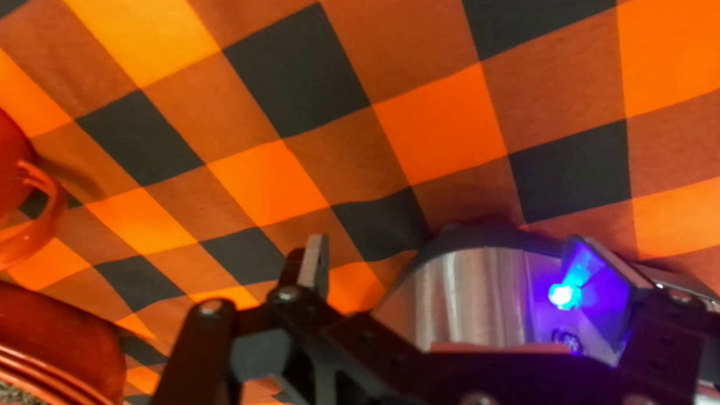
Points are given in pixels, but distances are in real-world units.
Operator: For the log: distance between the spot at pixel [247, 86] and the spot at pixel [11, 333]?
Robot: 192 mm
Operator: closer one? the spot at pixel [301, 337] / the spot at pixel [247, 86]
Robot: the spot at pixel [301, 337]
Operator: Work out how far the spot at pixel [203, 194] is from the camera's viewpoint.
Robot: 202 mm
